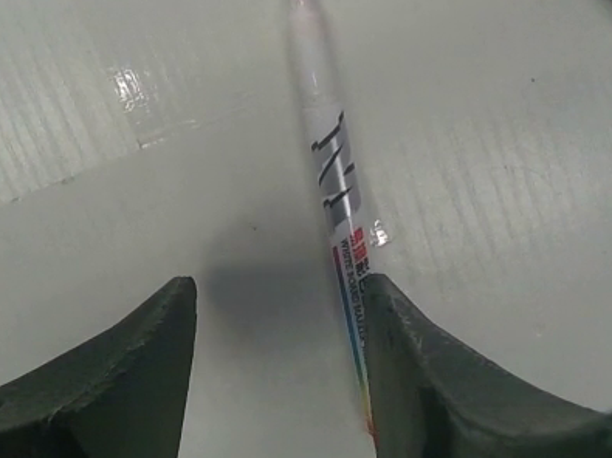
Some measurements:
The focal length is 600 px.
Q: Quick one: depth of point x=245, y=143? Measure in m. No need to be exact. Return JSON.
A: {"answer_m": 0.15}
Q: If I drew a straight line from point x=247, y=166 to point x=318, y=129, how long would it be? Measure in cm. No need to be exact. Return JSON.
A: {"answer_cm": 2}
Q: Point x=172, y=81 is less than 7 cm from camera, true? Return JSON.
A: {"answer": false}
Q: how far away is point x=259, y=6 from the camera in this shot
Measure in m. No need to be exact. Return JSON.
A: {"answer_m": 0.14}
